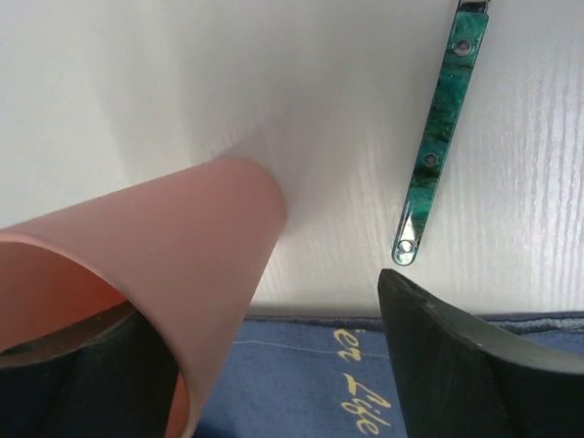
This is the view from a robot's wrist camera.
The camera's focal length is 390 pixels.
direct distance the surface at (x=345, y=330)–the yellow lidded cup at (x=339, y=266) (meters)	Not in frame
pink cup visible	Yes
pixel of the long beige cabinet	No long beige cabinet visible
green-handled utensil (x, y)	(x=437, y=133)
